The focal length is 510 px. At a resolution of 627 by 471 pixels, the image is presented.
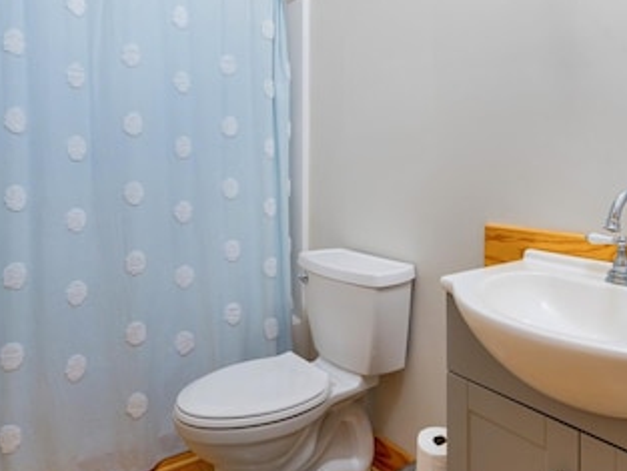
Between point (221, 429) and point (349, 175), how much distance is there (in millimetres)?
937

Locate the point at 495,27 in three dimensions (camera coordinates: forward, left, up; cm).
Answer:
(128, -48, 56)

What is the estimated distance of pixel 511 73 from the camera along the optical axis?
1.26 metres

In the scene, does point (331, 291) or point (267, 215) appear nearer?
point (331, 291)

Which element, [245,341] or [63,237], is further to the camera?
[245,341]

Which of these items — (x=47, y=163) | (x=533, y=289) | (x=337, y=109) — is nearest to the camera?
(x=533, y=289)

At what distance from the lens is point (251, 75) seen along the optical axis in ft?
6.39

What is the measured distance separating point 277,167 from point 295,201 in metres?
0.18

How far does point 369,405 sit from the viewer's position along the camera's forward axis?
1.94 meters

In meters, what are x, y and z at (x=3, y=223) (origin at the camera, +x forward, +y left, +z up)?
(1.56, 0.92, 0.05)

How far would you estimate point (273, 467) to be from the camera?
1.54 m

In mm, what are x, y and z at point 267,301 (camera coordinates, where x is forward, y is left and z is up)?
(2080, 178, -241)

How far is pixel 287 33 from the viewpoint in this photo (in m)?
2.07

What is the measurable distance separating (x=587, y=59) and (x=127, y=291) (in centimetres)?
154

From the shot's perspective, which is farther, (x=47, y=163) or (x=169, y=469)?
(x=169, y=469)

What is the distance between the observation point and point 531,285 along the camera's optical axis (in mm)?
1119

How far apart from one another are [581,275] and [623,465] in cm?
40

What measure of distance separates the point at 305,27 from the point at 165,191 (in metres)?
0.86

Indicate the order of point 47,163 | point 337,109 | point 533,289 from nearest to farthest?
point 533,289 < point 47,163 < point 337,109

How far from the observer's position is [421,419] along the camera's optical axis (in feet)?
5.58

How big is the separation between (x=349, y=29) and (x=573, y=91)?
2.97 feet

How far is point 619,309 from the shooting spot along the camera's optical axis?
1007mm

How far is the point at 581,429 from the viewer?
890mm
